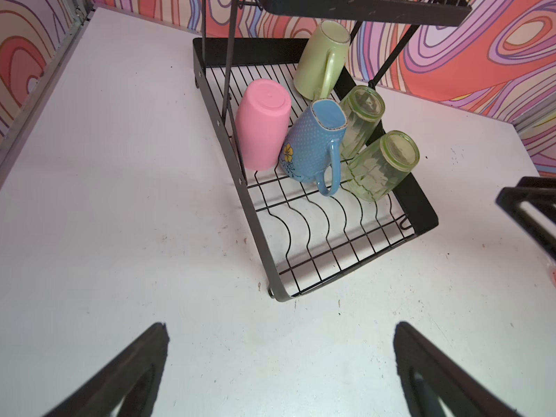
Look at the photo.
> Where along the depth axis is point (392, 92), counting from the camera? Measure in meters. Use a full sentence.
The distance from the camera to point (392, 92) is 0.597 m.
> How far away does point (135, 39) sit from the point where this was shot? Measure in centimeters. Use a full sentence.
Looking through the camera, point (135, 39) is about 43.5 cm away.
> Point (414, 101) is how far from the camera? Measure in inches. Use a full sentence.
In this image, the depth of point (414, 101) is roughly 24.1 in.
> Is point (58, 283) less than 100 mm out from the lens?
no
